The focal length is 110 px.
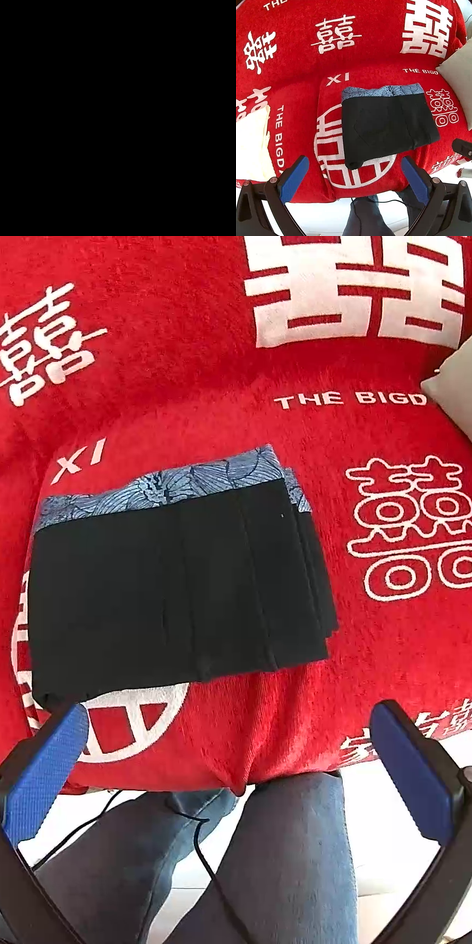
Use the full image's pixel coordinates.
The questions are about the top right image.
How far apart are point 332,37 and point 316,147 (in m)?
0.389

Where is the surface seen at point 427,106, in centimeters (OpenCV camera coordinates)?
(22.0, -3.7, 28.5)

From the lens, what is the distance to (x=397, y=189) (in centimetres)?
32.0

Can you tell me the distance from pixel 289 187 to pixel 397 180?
32.8 cm

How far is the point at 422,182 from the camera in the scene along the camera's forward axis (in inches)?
2.41

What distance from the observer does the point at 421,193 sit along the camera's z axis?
5.9cm

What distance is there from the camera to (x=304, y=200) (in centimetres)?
29.9

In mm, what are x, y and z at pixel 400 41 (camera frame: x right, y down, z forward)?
(188, -317, 349)

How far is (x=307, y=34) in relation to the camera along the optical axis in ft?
0.976

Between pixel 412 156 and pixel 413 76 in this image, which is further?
pixel 413 76

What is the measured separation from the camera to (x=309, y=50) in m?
0.346

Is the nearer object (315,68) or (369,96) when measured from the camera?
(369,96)

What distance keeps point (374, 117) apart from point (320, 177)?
0.250m

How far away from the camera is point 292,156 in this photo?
1.042 feet

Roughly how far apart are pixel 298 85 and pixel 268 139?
0.875ft

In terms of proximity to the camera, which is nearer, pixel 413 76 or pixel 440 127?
pixel 440 127

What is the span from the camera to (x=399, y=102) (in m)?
0.296
